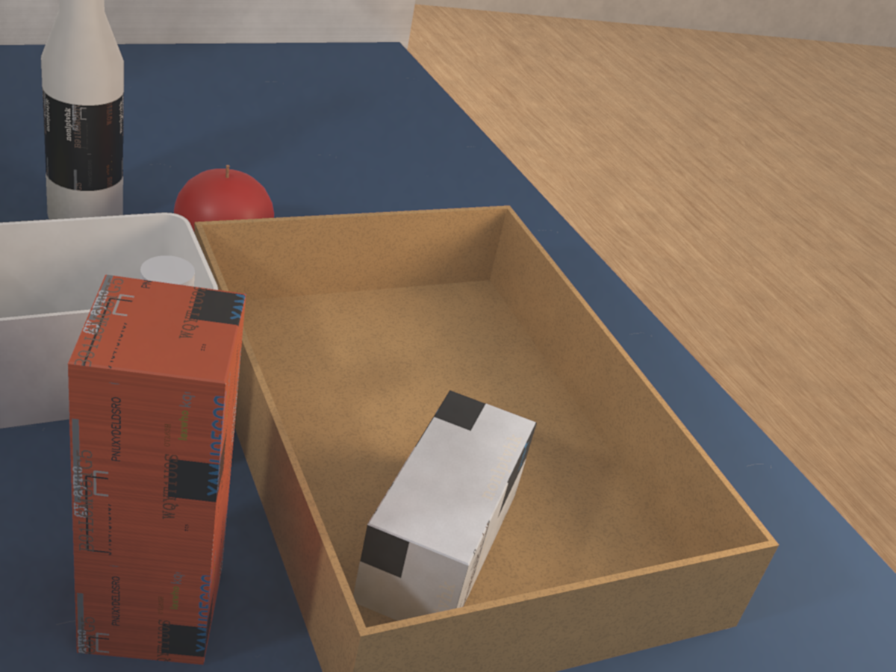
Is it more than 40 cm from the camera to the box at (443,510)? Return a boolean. true
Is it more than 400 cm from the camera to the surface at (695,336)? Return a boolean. false
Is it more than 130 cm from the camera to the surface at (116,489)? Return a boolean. false
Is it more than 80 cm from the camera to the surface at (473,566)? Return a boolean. false
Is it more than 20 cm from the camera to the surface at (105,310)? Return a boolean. true
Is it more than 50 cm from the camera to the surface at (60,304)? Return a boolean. true
